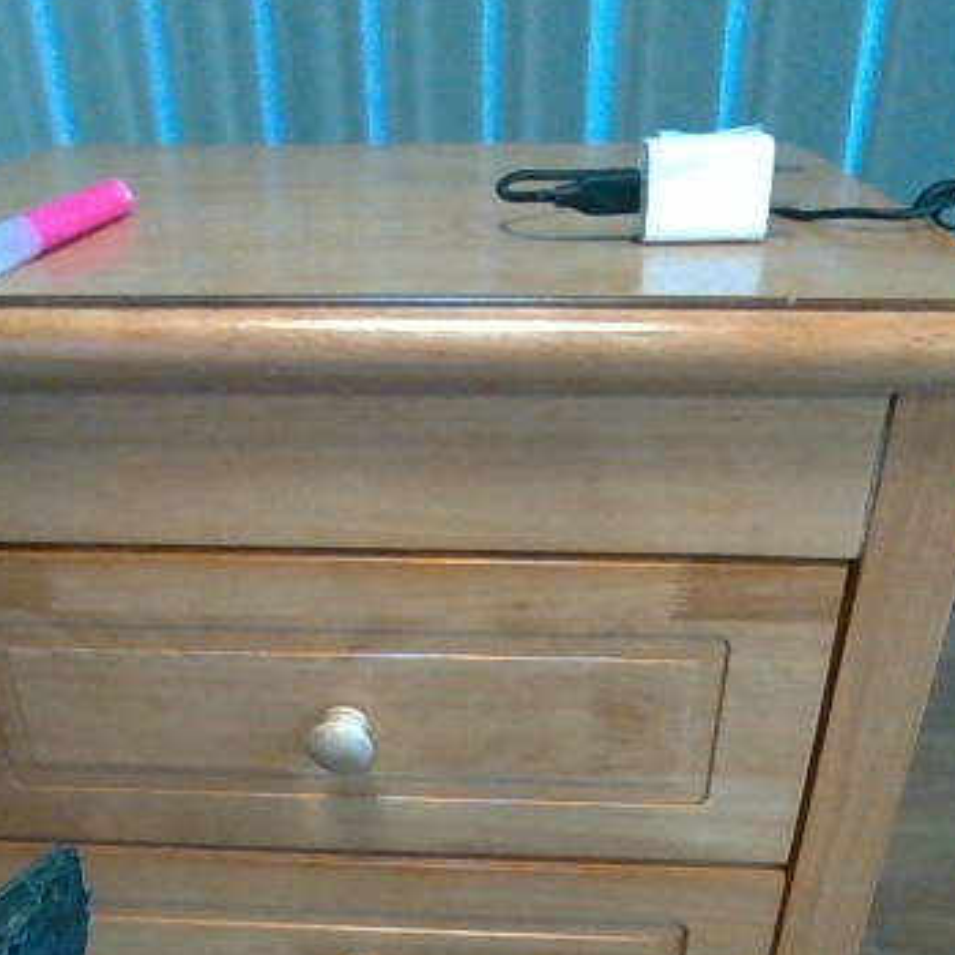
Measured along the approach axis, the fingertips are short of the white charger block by 34.6 cm.
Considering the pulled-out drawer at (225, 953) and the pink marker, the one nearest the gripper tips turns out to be the pink marker.
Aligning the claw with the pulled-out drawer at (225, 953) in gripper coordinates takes 10.3 cm left and 31.8 cm down.
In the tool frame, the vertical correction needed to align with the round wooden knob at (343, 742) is 17.5 cm down.
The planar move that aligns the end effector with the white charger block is 9.2 cm right and 1.4 cm up.
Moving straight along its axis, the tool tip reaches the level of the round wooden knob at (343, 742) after 26.2 cm.
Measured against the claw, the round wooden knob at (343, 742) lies left.
